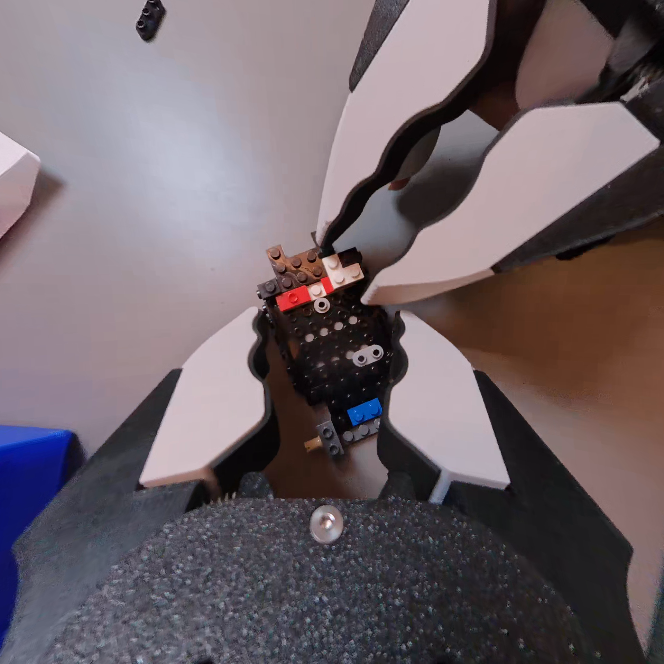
What's the camera depth reading for pixel (663, 323)?
1: 0.399 meters
2: 0.243 meters
3: 0.147 meters
=> 3: 0.147 meters
Which is the more distant of pixel (494, 144) and pixel (593, 262)?
1: pixel (593, 262)
2: pixel (494, 144)
=> 1: pixel (593, 262)
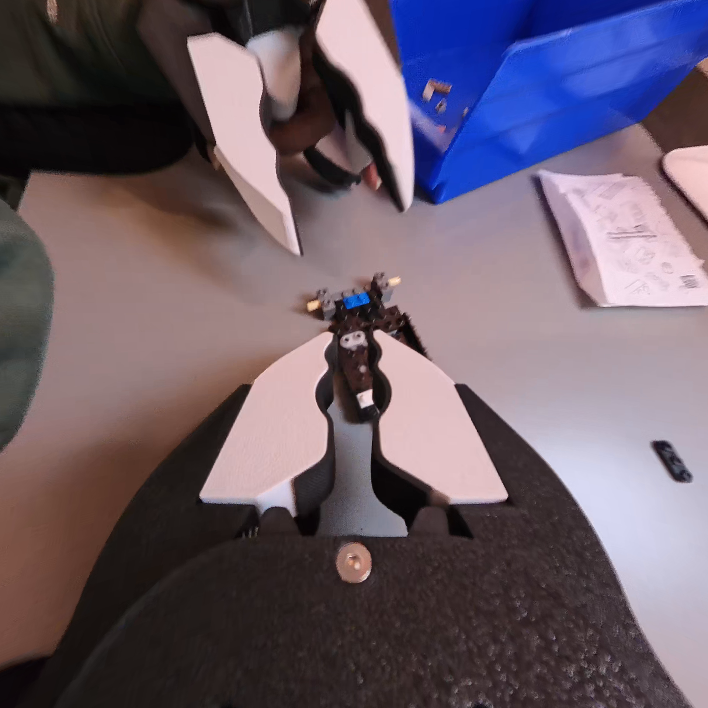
What's the camera depth reading for pixel (524, 27)?
1: 1.086 meters
2: 0.201 meters
3: 0.619 meters
4: 0.352 meters
=> 4: 0.352 meters
Which is the more distant of pixel (629, 572) and pixel (567, 138)?
1: pixel (567, 138)
2: pixel (629, 572)
=> 1: pixel (567, 138)
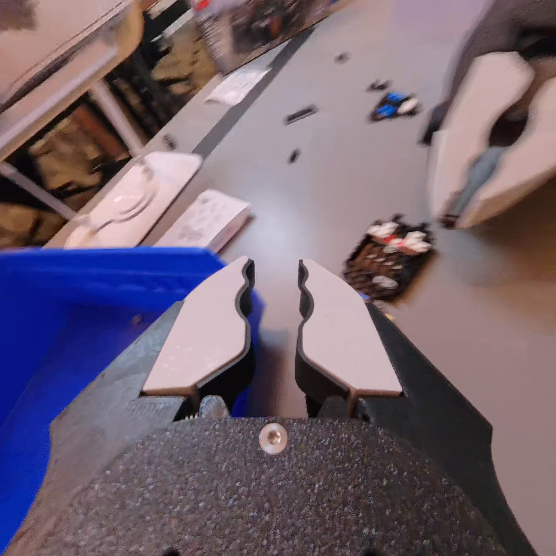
What's the camera depth reading for pixel (274, 21)?
1: 2.270 meters
2: 1.033 meters
3: 0.214 meters
4: 0.470 meters
=> 4: 0.470 meters
Which is the more distant of pixel (18, 422) and pixel (226, 333)?
1: pixel (18, 422)
2: pixel (226, 333)
=> 1: pixel (18, 422)
